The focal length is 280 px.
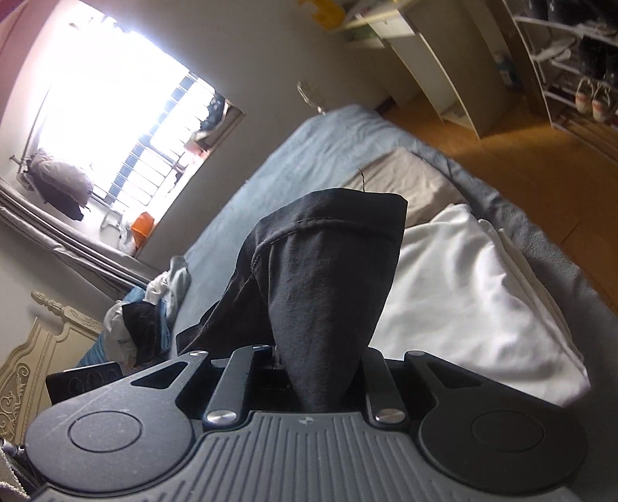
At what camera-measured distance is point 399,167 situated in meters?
0.49

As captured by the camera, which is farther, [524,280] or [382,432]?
[524,280]

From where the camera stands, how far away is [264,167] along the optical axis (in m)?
1.04

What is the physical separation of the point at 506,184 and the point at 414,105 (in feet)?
2.84

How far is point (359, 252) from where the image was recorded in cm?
8.4

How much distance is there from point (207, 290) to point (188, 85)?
6.179ft

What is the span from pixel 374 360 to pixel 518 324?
0.18m

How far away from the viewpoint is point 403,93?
1.41 metres

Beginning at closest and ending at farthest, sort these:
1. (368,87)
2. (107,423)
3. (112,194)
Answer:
(107,423) → (368,87) → (112,194)

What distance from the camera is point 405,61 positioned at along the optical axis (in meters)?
0.94

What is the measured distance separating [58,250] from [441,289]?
2256 mm

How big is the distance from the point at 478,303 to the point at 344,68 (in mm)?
1593

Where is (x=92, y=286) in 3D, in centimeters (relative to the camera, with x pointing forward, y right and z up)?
(176.2, -162.8, -13.6)

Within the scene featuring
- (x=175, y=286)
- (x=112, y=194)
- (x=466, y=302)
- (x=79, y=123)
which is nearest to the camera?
(x=466, y=302)

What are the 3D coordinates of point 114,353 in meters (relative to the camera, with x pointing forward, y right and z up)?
(0.960, -0.785, -0.347)

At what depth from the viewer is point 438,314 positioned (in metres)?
0.25

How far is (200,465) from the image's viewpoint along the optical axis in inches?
1.65

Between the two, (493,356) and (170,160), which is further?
(170,160)

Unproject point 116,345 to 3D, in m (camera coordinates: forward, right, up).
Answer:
(0.961, -0.767, -0.312)

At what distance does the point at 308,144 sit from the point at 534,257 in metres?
0.75

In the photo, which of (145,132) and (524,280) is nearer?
(524,280)

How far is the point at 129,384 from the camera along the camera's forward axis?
0.06m

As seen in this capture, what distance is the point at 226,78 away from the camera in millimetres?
1305
